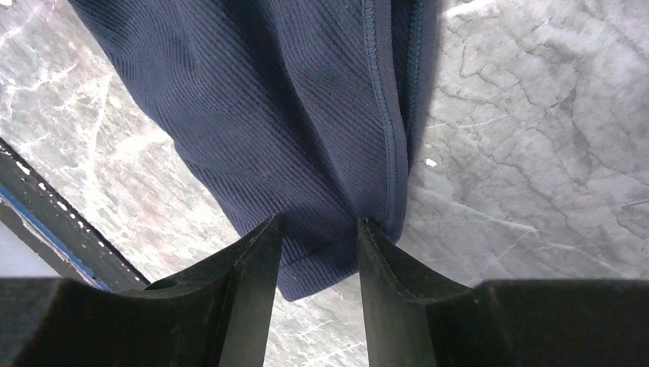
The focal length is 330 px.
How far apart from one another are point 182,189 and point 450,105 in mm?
156

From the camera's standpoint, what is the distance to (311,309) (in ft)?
0.671

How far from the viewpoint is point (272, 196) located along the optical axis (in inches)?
6.00

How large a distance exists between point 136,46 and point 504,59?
5.87 inches

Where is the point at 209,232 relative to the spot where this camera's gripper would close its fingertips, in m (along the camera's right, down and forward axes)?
(-0.070, 0.013, 0.058)

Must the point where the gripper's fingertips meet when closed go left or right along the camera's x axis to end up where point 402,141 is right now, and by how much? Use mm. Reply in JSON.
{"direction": "right", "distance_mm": 32}

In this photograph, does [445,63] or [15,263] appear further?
[15,263]

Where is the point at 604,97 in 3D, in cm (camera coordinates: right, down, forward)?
(8.1, -2.5, 9.7)

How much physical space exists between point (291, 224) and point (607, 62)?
127 millimetres

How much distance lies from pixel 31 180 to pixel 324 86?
0.283 metres

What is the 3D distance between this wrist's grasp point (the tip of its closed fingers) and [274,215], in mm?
21

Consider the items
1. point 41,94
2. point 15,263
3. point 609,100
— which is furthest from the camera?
point 15,263

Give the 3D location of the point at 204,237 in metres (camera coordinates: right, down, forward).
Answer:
(-0.080, 0.035, 0.211)

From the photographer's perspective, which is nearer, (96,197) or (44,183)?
(96,197)

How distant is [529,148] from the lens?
112 millimetres

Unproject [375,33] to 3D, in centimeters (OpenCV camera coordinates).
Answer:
(1.4, -4.7, 10.4)

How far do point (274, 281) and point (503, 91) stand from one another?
105 millimetres

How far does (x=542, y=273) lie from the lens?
0.434 feet

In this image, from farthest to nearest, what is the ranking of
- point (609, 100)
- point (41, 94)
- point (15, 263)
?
1. point (15, 263)
2. point (41, 94)
3. point (609, 100)

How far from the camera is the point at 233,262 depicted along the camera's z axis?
9.0cm

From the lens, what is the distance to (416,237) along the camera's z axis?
0.148m

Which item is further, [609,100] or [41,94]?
[41,94]

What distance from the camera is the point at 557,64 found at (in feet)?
0.322

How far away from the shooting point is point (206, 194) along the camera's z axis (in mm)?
190

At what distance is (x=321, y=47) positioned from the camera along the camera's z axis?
11.5 cm

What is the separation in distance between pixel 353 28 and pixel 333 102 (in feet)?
0.087

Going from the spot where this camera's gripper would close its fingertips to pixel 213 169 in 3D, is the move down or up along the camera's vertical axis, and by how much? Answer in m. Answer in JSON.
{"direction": "up", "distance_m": 0.025}
